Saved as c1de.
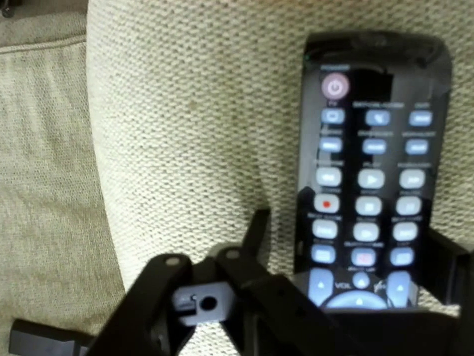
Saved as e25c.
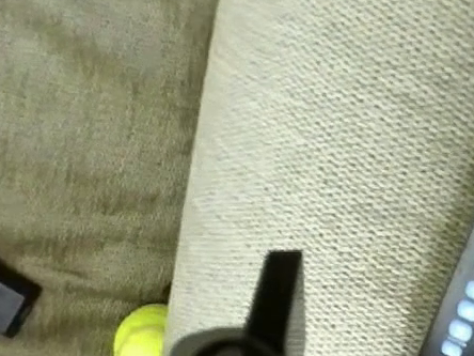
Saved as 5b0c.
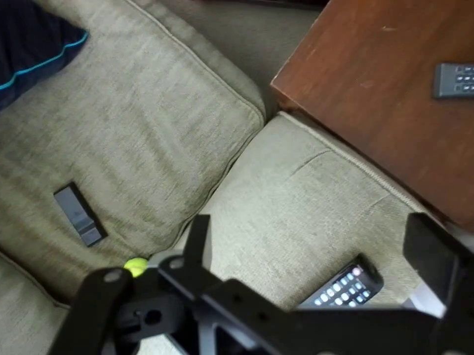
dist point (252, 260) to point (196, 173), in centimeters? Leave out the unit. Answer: 29.4
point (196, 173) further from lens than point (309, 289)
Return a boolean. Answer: True
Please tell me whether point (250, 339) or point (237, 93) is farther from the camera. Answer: point (237, 93)
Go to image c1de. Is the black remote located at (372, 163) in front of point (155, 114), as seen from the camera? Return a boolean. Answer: True
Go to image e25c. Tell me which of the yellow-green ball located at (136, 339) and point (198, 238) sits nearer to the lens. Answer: point (198, 238)
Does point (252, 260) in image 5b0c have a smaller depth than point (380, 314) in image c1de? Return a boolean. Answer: False
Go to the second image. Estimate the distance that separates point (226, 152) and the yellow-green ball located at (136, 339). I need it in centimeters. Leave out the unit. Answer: 29.0
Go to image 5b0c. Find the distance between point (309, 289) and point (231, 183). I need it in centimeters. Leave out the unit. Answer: 22.3
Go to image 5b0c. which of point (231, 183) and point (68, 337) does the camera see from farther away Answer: point (231, 183)
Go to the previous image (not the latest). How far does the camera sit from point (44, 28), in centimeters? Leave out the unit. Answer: 60.5
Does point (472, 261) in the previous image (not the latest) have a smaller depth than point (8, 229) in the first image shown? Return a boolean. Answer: True
